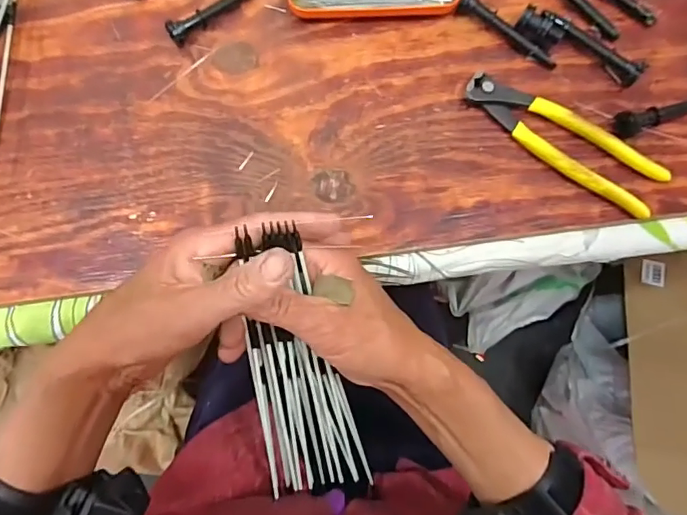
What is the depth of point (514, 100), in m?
0.387
